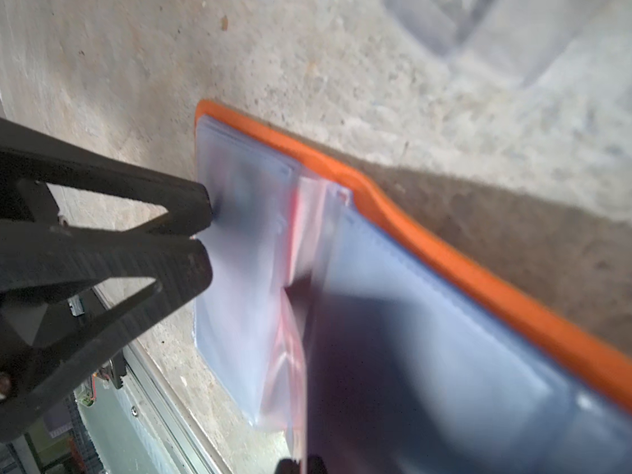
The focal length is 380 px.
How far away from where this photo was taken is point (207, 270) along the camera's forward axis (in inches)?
4.27

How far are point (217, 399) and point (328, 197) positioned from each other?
0.14 metres

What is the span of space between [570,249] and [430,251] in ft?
0.08

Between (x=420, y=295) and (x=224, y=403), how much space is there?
149mm

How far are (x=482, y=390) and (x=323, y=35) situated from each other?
0.08 m

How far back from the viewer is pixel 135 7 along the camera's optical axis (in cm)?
15.5

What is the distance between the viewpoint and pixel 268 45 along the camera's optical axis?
106 mm

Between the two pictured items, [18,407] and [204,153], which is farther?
[204,153]

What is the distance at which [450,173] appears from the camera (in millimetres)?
79

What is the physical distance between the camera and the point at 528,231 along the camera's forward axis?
0.07 meters

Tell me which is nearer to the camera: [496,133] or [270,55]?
[496,133]

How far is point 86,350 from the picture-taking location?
10.2cm

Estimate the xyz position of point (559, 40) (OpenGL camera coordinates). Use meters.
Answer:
(0.037, 0.028, -0.062)

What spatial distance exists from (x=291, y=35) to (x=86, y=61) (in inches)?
6.70

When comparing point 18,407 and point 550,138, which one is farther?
point 18,407

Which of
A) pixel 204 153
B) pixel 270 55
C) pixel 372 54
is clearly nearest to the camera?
pixel 372 54

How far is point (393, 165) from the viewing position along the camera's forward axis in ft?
0.29

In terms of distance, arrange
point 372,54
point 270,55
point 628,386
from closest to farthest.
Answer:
point 628,386
point 372,54
point 270,55

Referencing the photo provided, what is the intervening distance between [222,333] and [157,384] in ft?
0.50

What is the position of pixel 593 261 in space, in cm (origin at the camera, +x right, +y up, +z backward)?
(4.6, -0.4, -6.6)

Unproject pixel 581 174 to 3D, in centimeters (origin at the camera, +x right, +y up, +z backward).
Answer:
(4.2, 0.9, -6.4)

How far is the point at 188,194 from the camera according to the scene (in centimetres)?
13.6

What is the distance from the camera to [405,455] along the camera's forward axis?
9.3 cm
